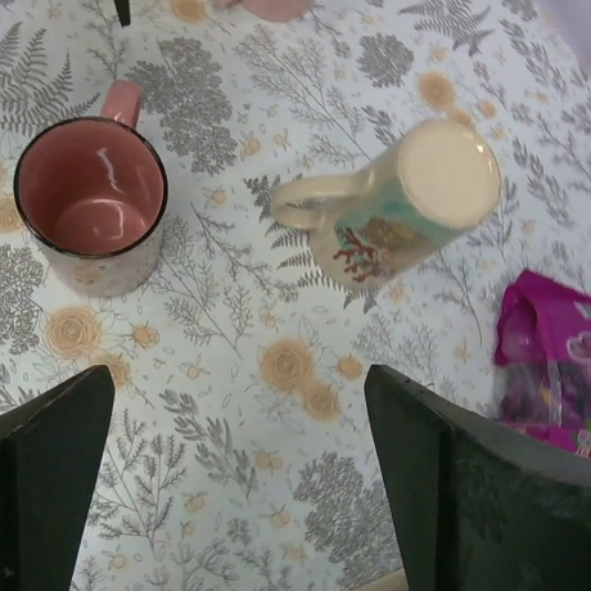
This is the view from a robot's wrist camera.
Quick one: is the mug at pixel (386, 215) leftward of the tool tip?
no
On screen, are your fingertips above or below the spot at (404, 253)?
The fingertips appear below the spot at (404, 253) in the shot.
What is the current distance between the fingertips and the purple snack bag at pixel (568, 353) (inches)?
The gap is 13.8 in.
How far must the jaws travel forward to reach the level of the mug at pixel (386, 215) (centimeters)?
Roughly 18.0 cm.
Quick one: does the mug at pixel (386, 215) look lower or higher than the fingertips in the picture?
The mug at pixel (386, 215) is higher in the picture.
